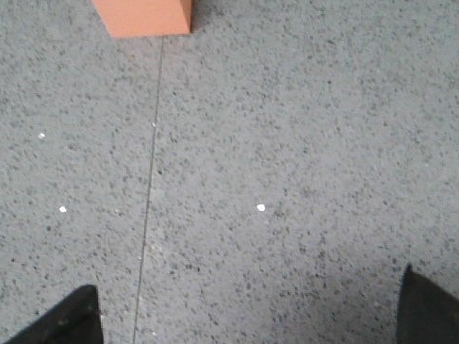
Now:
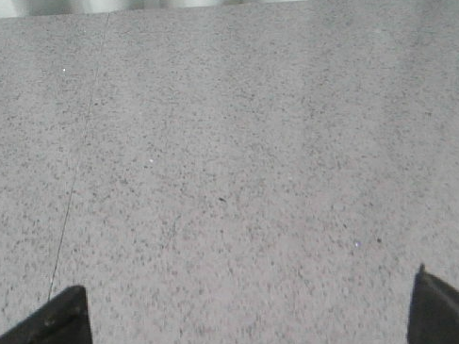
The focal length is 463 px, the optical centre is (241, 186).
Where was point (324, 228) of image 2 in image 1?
[451, 86]
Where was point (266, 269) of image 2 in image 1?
[378, 129]
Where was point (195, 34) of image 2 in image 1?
out of view
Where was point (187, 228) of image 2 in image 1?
[292, 77]
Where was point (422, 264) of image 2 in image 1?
out of view
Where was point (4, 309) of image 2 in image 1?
[113, 150]
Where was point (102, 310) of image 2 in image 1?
[206, 160]
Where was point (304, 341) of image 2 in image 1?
[414, 210]
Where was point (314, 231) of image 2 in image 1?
[438, 89]
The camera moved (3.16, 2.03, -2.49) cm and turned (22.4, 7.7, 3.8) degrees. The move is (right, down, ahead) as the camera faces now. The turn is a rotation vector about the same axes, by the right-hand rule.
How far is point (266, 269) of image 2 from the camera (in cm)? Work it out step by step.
Same point in image 1: (378, 129)
Lens distortion: small
Corrected for the turn = (378, 129) rotated by (-22.4, -7.7, -3.8) degrees = (317, 305)
Disparity in x = 317 - 266 = 51 px
Pixels from centre = 317 - 241 = 76 px
Depth = (focal length * move right - pixels from centre * move ahead) / disparity = (463 * 3.16 - 76 * (-2.49)) / 51 = (1463.08 - (-189.24)) / 51 = 1652.32 / 51 = 32.4 cm
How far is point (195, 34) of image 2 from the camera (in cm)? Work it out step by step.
Same point in image 1: out of view, so can't triangulate
Estimated depth ~ 57.7 cm
